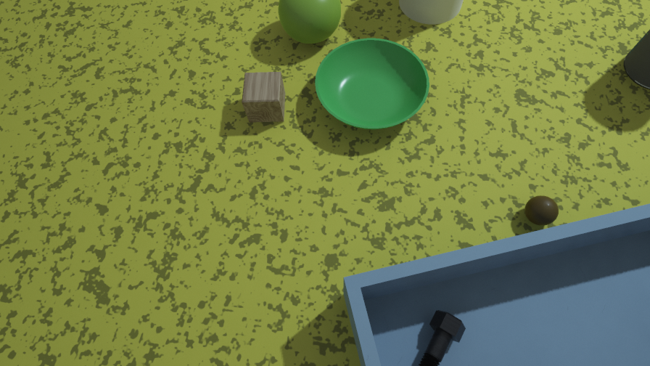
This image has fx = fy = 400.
Question: Tell me if the block at (264, 96) is nearer to the camera than 200 millimeters.
Answer: No

Question: How much more distant than the ball at (541, 210) is the bowl at (372, 83)?
Answer: About 103 millimeters

Question: Depth check: is point (446, 55) in front of point (455, 286) from the camera's point of view?
Answer: No

Question: For point (624, 347) and point (423, 36), whose distance to the camera is larger?
Answer: Point (423, 36)

Question: Where along the depth axis is point (564, 330), counting from the camera?
Answer: About 360 millimeters

Question: I need the actual distance from the bowl at (372, 83) to the block at (264, 96), not the on-screen one.
Answer: About 137 millimeters

Question: what's the real distance point (423, 36) to point (446, 55)
Answer: About 42 millimeters

